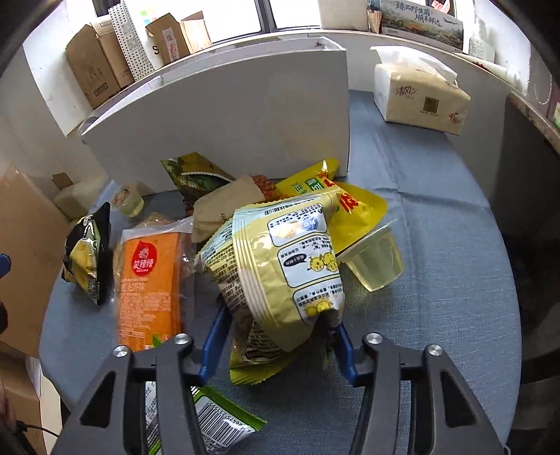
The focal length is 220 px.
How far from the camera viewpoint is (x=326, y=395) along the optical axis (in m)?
0.102

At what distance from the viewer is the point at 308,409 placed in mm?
99

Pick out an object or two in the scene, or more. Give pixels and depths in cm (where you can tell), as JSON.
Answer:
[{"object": "tissue pack", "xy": [420, 94], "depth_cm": 18.6}, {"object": "pale yellow-green snack bag", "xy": [280, 265], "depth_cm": 8.2}, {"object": "yellow pouch", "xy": [354, 207], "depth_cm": 14.7}, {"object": "clear jelly cup", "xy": [374, 263]}]

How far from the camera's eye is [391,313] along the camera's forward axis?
121 millimetres

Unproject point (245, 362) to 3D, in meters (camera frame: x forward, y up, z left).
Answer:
(0.100, -0.063, 0.016)

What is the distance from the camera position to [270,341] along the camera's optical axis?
89 mm

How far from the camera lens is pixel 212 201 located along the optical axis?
0.560ft

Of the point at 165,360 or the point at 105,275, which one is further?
the point at 105,275

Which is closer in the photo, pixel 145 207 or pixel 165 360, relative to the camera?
pixel 165 360

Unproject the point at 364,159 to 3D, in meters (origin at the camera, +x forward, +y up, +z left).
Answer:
(0.202, 0.088, -0.094)

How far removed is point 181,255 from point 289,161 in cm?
12.2

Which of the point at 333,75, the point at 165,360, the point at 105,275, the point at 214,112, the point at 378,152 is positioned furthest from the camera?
the point at 378,152

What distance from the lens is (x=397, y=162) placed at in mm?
194

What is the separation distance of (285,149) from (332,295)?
0.460 feet

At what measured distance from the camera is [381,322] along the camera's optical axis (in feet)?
0.391

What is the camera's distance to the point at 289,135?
0.162 m

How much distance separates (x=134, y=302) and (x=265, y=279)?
0.373 ft

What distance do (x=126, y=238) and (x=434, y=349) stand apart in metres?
0.219
